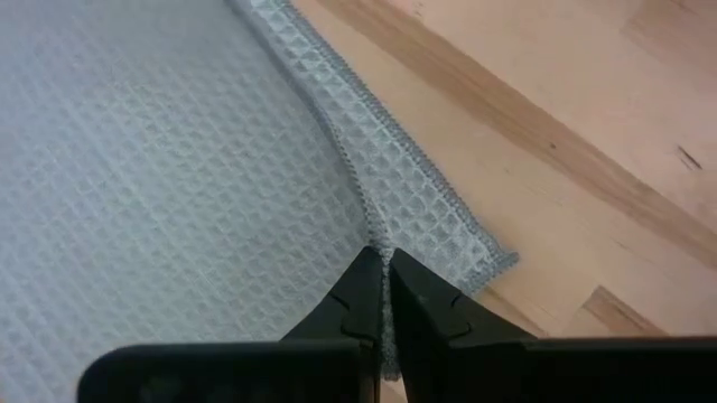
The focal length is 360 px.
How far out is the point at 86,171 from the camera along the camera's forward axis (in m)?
0.156

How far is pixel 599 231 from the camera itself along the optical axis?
14.6cm

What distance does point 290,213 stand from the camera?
0.492 feet

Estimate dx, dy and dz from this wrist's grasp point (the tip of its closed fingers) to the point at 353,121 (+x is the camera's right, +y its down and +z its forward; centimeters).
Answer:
(-1.2, -4.9, 3.7)

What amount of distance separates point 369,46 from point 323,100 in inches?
1.28

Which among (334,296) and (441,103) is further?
(441,103)

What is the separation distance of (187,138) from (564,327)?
0.571 feet

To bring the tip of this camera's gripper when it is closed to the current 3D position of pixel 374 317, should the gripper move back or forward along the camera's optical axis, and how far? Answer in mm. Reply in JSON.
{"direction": "back", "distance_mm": 43}

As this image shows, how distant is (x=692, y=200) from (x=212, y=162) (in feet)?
0.641

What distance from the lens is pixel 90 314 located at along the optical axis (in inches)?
5.98

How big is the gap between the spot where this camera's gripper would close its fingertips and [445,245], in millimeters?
41

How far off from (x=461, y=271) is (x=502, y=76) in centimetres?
8.2

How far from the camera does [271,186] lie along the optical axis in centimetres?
15.1

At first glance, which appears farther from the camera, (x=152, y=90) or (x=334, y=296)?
(x=152, y=90)

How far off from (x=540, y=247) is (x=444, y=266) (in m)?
0.042

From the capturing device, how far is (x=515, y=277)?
0.487 feet

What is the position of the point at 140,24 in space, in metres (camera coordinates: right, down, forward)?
(-0.093, -0.076, 0.156)

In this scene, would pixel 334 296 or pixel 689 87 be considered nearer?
pixel 334 296

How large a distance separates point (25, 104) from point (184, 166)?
0.254 feet

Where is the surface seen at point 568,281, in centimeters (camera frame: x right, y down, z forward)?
(8.6, 3.3, 14.7)

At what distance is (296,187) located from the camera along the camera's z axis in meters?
0.150

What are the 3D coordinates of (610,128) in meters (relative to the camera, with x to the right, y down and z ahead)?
(0.103, -0.029, 0.147)

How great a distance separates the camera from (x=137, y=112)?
6.13 inches

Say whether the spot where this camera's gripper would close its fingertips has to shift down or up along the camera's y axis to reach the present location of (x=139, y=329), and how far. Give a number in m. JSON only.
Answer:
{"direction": "down", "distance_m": 0.036}

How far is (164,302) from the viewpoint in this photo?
0.496 feet
